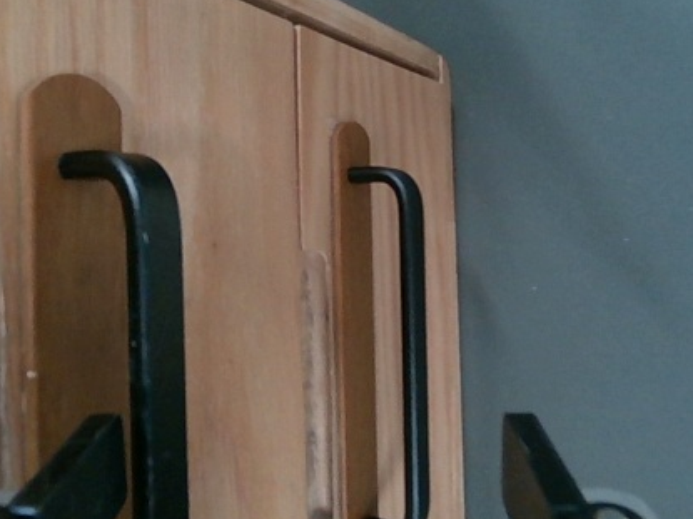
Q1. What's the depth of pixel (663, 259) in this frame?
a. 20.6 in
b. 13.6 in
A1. b

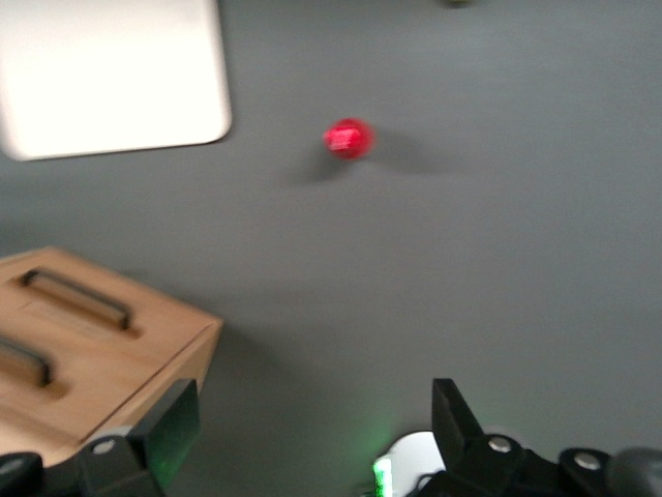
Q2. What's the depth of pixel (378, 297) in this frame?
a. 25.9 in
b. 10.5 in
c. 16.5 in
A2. a

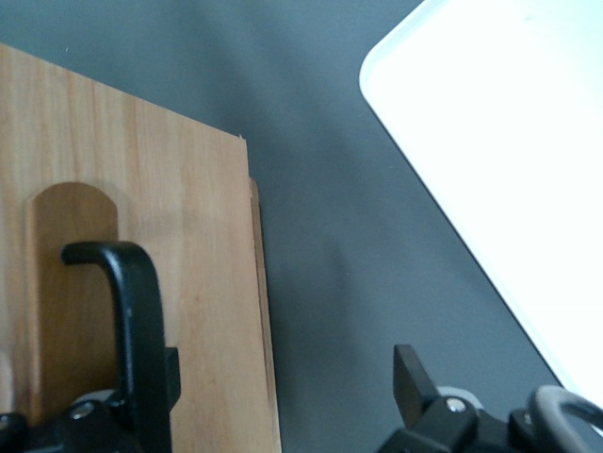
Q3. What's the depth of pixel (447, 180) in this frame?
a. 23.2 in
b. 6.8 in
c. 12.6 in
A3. c

